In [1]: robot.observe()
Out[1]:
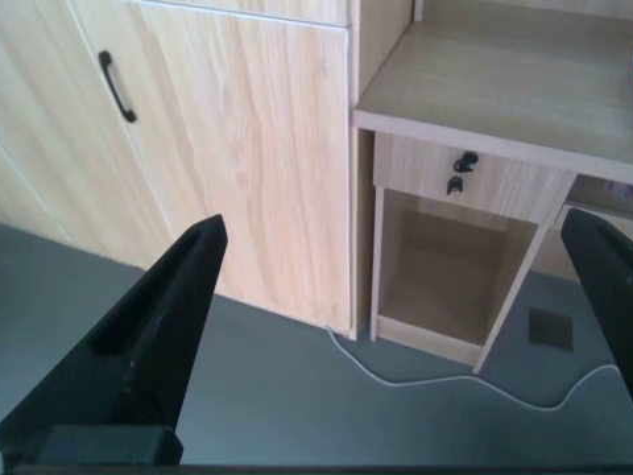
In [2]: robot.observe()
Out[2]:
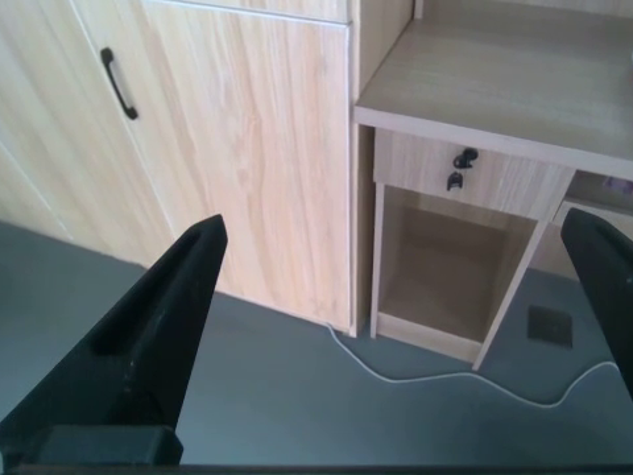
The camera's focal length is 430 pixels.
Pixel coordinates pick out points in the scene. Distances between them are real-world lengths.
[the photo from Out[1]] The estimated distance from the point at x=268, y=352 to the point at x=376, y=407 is 11 inches.
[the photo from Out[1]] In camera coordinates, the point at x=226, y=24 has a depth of 21 inches.
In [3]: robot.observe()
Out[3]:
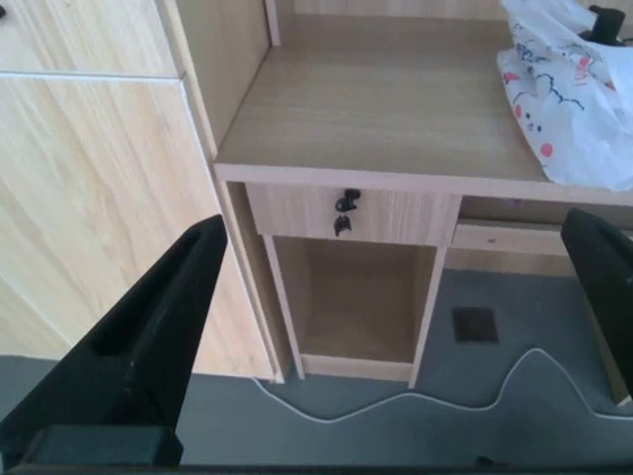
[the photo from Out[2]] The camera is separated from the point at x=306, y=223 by 30 inches.
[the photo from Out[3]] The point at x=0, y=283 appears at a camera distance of 30 inches.
